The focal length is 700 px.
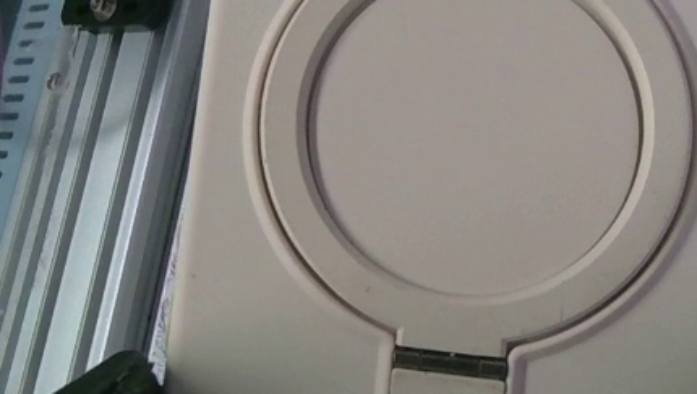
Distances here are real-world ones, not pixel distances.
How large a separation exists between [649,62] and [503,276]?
32 millimetres

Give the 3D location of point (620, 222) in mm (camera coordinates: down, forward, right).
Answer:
(3, 83, 34)

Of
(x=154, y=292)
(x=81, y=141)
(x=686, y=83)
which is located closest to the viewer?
(x=686, y=83)

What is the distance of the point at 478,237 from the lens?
0.087m

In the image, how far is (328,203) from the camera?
0.091 meters

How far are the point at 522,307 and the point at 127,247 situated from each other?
294 millimetres

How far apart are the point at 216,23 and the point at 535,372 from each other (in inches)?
2.39

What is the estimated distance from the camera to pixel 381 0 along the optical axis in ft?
0.291

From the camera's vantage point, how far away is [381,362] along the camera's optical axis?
0.089 meters

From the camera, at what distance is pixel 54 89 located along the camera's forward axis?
395 mm

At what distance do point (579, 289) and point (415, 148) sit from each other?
0.027 meters

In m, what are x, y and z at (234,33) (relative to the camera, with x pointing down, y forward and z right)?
(-0.022, 0.093, -0.015)

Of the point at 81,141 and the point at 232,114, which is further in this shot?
the point at 81,141

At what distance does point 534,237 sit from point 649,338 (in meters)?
0.019

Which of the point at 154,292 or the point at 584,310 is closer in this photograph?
the point at 584,310

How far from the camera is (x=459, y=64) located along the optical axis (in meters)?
0.088

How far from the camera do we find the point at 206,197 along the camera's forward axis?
0.306 feet

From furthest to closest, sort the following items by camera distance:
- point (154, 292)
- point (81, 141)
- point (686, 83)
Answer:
point (81, 141)
point (154, 292)
point (686, 83)

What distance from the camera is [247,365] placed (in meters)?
0.092

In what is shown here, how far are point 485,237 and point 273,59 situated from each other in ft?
0.116

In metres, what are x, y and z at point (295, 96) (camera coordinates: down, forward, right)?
(-0.013, 0.089, -0.006)

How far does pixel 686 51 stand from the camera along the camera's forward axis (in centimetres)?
8.2
